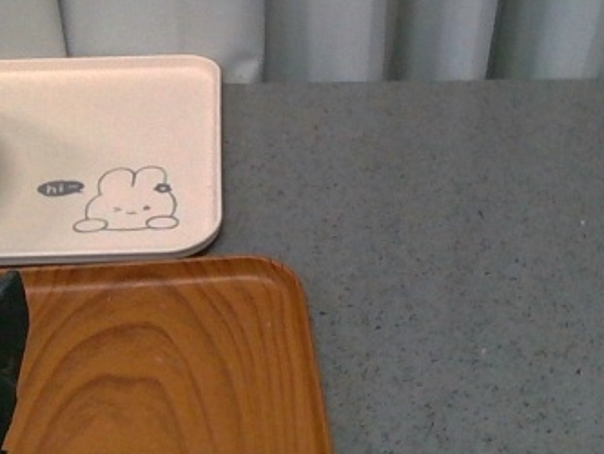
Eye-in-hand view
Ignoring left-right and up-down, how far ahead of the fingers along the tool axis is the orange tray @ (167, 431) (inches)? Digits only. 5.8
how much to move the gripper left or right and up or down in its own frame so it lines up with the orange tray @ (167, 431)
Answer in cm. 4.8 to the left and 22.6 down
